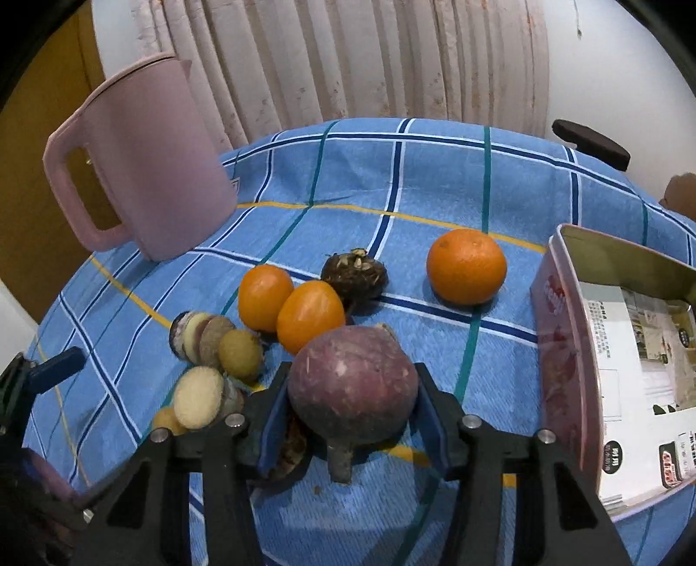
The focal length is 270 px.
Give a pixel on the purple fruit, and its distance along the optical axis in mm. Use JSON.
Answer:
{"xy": [353, 383], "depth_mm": 82}

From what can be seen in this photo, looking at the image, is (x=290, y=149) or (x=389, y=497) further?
(x=290, y=149)

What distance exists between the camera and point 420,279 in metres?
0.17

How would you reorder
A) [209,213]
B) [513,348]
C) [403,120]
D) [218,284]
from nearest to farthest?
[513,348], [218,284], [403,120], [209,213]

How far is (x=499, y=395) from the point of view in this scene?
0.11m

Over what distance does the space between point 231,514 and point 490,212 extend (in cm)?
22.4

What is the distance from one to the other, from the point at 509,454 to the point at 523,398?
59mm

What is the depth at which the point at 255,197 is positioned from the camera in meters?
0.27

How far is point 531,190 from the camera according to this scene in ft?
0.52

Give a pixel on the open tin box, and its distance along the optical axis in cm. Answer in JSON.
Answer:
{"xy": [566, 348], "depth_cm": 8.9}

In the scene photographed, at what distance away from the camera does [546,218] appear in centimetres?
15.8

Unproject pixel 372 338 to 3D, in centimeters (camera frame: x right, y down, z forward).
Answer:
(0.8, 1.4, 9.6)

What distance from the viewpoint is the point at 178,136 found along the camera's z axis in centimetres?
17.8

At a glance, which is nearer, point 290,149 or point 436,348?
point 436,348

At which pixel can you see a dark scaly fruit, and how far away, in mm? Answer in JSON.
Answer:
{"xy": [355, 274], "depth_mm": 140}

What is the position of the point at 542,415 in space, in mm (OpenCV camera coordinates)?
(94, 57, 97)

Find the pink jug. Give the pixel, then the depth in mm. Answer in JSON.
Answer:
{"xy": [144, 174], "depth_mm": 174}

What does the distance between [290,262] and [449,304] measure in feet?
0.38

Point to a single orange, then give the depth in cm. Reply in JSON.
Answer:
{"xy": [466, 265], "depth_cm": 12.9}

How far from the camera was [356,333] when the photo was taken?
0.318ft

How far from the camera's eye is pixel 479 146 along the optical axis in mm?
175

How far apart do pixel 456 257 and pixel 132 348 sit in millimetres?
245
